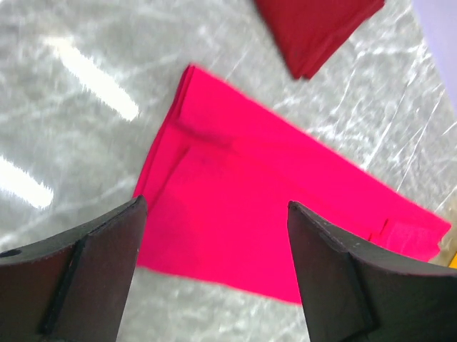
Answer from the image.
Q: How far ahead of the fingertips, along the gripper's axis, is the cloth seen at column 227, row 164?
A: 5.9 in
